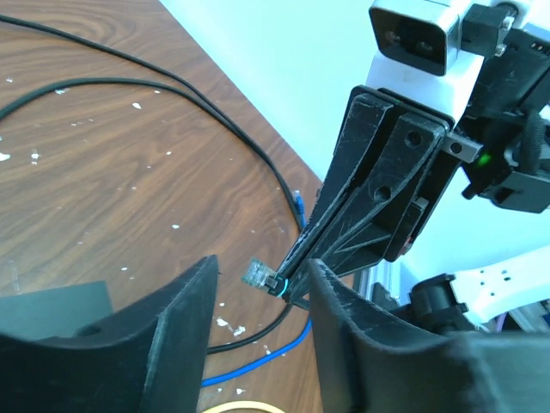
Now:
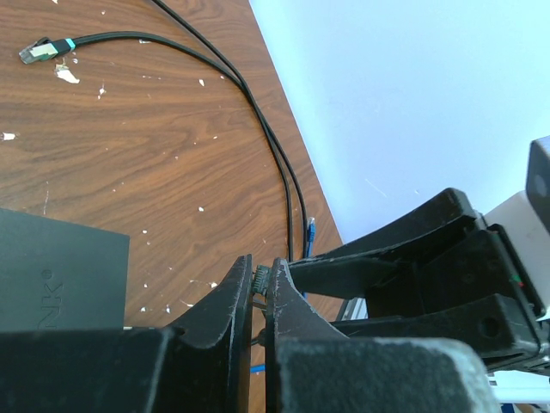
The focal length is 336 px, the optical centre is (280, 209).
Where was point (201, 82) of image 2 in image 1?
[136, 105]
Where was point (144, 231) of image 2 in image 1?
[124, 268]
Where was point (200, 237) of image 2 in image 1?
[184, 253]
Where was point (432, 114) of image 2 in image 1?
hidden
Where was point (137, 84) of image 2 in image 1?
[69, 135]
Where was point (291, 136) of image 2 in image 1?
[251, 119]
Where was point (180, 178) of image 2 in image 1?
[144, 206]
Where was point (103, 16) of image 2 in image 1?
[11, 83]
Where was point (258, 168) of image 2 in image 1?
[224, 164]
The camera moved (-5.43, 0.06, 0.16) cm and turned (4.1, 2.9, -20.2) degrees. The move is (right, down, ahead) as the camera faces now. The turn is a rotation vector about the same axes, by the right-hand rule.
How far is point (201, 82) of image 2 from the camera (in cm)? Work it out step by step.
In image 1: (136, 105)
Lens distortion: small
Corrected for the turn = (136, 105) rotated by (-4.1, -2.9, 20.2) degrees = (160, 83)
Shift in x = 160 − 201 = -41 px
Pixels from centre = 160 − 280 = -120 px
Depth = (focal length × move right − pixels from centre × move ahead) / shift = (336 × (-5.43) − (-120) × 0.16) / (-41) = (-1824.48 − (-19.2)) / (-41) = -1805.28 / (-41) = 44.0 cm
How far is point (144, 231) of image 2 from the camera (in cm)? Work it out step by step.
In image 1: (124, 268)
Lens distortion: small
Corrected for the turn = (124, 268) rotated by (-4.1, -2.9, 20.2) degrees = (86, 231)
Shift in x = 86 − 144 = -58 px
Pixels from centre = 86 − 280 = -194 px
Depth = (focal length × move right − pixels from centre × move ahead) / shift = (336 × (-5.43) − (-194) × 0.16) / (-58) = (-1824.48 − (-31.04)) / (-58) = -1793.44 / (-58) = 30.9 cm
